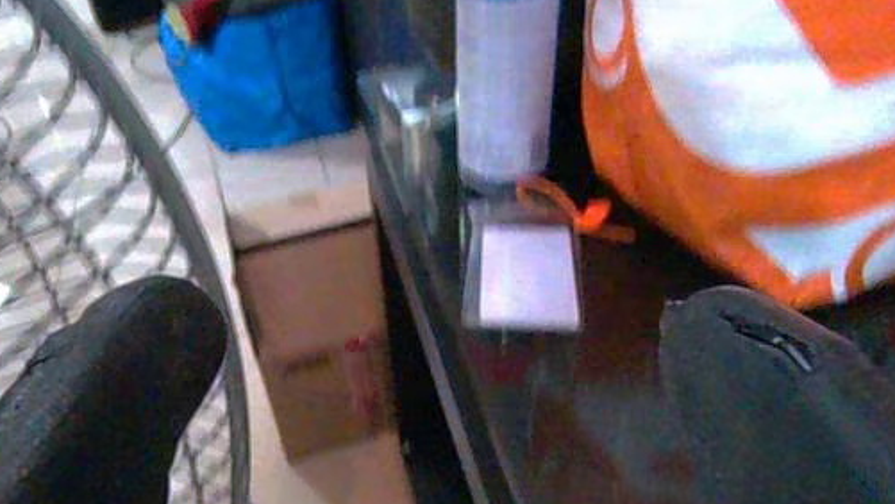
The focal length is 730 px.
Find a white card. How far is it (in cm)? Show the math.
Position in the image: (526, 258)
Edges: (481, 277), (574, 277)
Span in pixels = 574 − 481 = 93 px
Real span ≈ 5.1 cm
Depth = focal length × real span / span in pixels = 730 × 5.1 / 93 = 40.0 cm
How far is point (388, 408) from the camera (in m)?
0.97
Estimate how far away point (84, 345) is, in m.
0.08
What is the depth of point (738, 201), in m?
0.34
